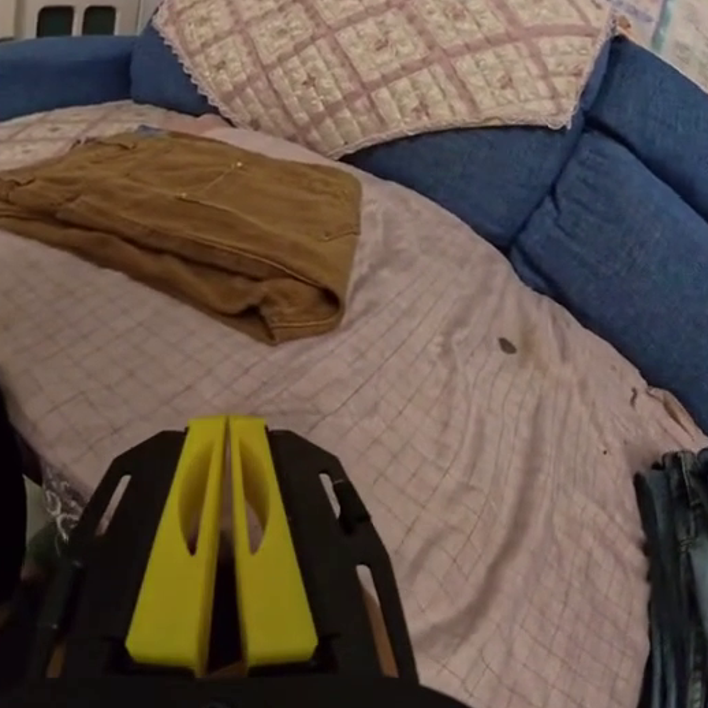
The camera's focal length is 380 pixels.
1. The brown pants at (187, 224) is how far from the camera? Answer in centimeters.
62.4
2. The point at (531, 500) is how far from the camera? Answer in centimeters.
49.8
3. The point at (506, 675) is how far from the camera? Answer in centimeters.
31.7
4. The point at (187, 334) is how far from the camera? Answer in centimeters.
47.7
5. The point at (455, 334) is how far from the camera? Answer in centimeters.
71.4
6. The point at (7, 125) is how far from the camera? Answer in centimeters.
99.8
